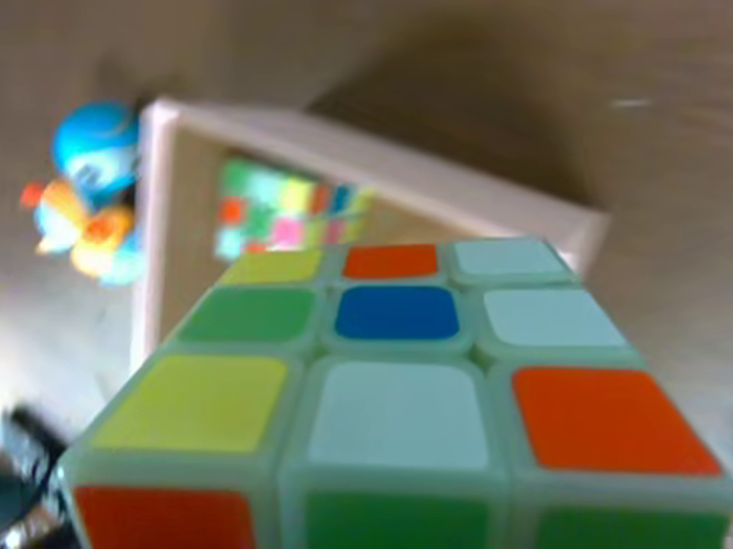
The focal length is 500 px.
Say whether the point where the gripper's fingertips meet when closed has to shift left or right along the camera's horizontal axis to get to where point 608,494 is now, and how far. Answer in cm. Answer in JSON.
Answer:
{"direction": "right", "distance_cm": 1.9}

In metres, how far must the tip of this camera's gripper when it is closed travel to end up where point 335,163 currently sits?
0.128

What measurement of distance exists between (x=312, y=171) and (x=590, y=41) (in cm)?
13.9

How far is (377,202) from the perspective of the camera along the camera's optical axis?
287 millimetres

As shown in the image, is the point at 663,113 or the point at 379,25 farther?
the point at 379,25

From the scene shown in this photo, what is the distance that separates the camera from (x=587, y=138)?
22.5cm

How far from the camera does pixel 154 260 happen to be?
25.5 cm

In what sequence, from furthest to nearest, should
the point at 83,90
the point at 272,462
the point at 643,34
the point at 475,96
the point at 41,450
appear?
the point at 41,450 → the point at 83,90 → the point at 475,96 → the point at 643,34 → the point at 272,462

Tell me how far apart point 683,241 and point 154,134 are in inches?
9.58

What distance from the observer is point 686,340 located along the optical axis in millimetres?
223

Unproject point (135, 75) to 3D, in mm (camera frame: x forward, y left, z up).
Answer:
(372, 172, 149)

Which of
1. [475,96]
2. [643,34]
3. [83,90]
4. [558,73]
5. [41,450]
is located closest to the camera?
[643,34]

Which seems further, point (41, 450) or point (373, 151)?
point (41, 450)

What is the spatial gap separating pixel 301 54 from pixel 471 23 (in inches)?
4.13

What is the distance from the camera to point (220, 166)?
258 millimetres

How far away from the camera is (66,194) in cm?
37.5

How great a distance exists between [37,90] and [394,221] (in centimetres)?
36.7

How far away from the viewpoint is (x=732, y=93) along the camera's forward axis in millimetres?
194

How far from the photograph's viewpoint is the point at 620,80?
21.3 cm

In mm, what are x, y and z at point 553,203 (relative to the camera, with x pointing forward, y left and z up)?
(234, -90, 34)

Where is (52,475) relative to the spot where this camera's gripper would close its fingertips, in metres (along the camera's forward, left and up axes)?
(0.461, 0.350, -0.188)

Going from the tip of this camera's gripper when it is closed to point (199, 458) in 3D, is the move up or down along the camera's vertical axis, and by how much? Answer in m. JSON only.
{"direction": "up", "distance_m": 0.017}

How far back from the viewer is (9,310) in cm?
56.5

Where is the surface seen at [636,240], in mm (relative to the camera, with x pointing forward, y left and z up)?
(224, -125, 16)

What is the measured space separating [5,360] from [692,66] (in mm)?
722

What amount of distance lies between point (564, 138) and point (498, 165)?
0.034m

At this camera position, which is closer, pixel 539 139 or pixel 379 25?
pixel 539 139
